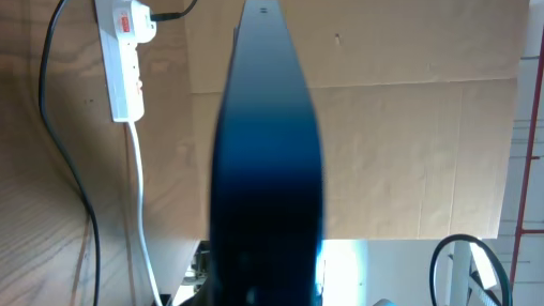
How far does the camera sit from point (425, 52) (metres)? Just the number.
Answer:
0.835
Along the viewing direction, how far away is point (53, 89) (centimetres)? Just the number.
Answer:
33.5
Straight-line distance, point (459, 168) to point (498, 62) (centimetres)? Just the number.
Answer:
26.7
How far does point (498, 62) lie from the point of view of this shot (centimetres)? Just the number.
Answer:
83.3
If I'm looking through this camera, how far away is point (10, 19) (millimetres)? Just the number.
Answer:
279
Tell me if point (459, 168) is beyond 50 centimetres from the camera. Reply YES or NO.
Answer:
YES
